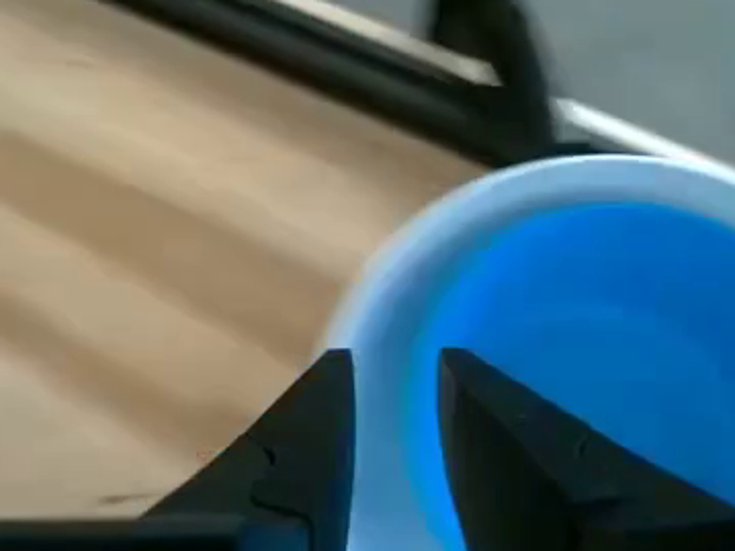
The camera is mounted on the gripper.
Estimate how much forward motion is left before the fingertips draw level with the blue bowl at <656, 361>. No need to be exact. approx. 8 cm
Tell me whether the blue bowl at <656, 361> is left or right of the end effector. right
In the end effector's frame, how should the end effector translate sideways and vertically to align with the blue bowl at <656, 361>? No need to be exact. right by 8 cm, down by 4 cm
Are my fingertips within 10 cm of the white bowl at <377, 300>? yes
